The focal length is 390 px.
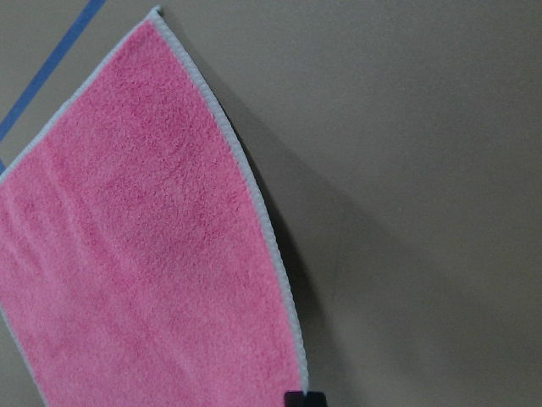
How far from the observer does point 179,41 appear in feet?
0.761

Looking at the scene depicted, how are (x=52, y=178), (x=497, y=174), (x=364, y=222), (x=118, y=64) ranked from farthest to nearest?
(x=52, y=178), (x=118, y=64), (x=364, y=222), (x=497, y=174)

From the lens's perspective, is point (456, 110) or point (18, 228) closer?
point (456, 110)

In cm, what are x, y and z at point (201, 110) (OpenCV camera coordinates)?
(-4.0, -5.3, 22.5)

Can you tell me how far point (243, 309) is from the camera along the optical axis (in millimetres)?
212

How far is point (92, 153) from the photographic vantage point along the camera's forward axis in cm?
25.5

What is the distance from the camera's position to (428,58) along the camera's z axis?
18.7 centimetres

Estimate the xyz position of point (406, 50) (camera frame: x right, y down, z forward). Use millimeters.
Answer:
(66, -74, 190)

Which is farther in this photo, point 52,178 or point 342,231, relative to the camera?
point 52,178

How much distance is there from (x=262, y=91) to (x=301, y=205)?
67 mm

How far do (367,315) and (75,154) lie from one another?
21.0cm

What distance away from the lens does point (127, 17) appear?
0.811ft

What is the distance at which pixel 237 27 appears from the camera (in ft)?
0.725

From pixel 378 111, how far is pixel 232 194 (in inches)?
3.51

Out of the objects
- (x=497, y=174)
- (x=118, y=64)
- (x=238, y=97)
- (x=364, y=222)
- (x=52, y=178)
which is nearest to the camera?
(x=497, y=174)

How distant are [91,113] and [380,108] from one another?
0.183 metres

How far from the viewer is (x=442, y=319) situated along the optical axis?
0.622 ft

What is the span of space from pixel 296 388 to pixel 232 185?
0.363 feet

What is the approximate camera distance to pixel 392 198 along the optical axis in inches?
7.70

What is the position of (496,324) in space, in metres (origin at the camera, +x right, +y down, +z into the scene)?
(0.105, 0.057, 0.181)

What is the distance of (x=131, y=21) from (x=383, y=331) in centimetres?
23.6

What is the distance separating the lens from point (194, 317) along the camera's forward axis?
22.8 centimetres

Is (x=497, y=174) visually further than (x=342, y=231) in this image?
No
